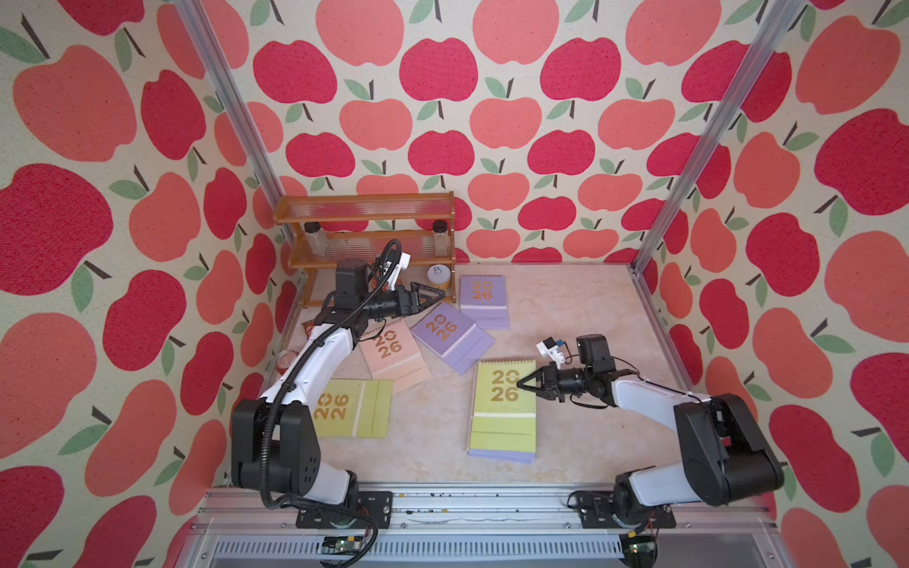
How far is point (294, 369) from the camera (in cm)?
49.3
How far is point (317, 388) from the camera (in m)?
0.510
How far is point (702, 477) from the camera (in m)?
0.457
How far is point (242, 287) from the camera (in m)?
0.905
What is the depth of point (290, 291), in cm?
117.0
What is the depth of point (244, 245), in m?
0.899
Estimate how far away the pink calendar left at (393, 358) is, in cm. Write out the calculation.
Real size ≈ 15.0 cm
Endpoints: (369, 370), (417, 346)
Size in pixels = √((417 - 369)² + (370 - 346)²) = 54 px
Focal length ≈ 350 px
Depth = focal length · real size / size in pixels = 350 · 15.0 / 54 = 97.2 cm
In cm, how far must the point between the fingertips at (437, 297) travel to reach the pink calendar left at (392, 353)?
30.1
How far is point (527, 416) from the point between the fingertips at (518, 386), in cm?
8.0
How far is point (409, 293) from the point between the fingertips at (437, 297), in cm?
9.8
